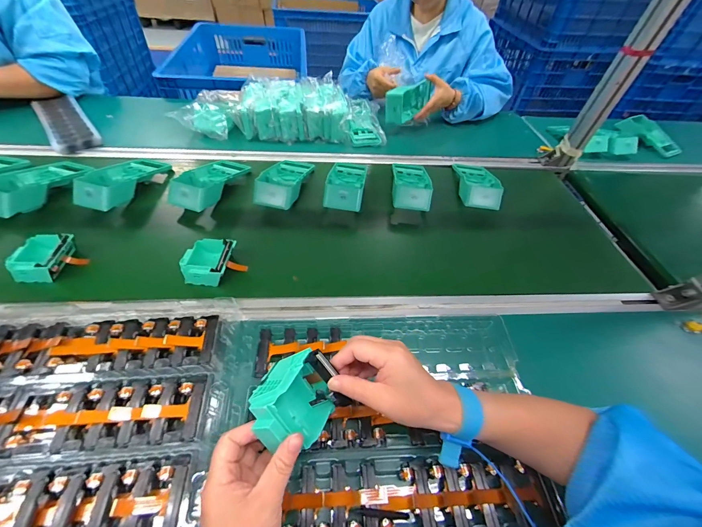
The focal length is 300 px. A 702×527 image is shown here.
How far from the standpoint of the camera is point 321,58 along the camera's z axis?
1.979 meters

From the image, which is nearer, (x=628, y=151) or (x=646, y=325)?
(x=646, y=325)

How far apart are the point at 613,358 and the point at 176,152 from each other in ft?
3.425

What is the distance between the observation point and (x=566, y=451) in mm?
288

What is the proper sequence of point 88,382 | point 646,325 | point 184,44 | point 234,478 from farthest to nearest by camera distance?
point 184,44
point 646,325
point 88,382
point 234,478

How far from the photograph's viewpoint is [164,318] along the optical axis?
0.404 m

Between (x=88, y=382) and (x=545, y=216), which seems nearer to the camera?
(x=88, y=382)

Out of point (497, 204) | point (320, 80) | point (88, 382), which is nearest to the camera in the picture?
point (88, 382)

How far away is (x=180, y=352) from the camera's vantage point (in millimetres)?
378

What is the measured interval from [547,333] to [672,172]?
2.916 feet

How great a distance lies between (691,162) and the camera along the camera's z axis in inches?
38.89

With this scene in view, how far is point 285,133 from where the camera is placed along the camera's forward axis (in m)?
0.793

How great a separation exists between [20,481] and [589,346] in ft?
2.554

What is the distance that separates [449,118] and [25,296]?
111.7 centimetres

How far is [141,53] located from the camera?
1.966 meters

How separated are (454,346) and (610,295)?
1.066 ft

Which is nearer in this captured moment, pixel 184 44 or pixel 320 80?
pixel 320 80

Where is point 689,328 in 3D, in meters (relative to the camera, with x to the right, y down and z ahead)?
(0.572, 0.110, 0.500)

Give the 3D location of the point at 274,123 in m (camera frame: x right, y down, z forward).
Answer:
(-0.200, -0.368, 0.778)

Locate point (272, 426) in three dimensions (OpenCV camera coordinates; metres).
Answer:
(-0.070, 0.147, 0.266)

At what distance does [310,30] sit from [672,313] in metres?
2.230

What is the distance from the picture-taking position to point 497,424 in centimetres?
30.6

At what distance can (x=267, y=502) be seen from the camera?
0.240 meters
